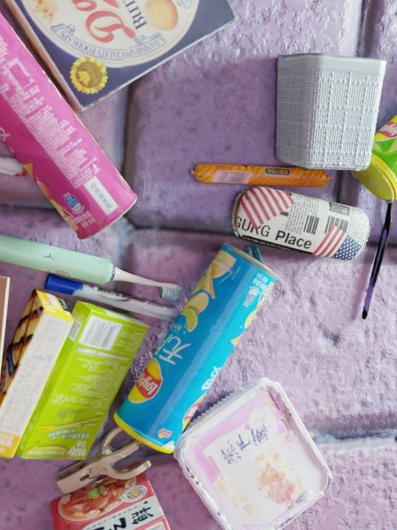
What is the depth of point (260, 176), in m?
0.71
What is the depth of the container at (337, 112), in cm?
70.3
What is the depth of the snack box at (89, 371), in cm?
67.0
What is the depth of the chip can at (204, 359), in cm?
69.2
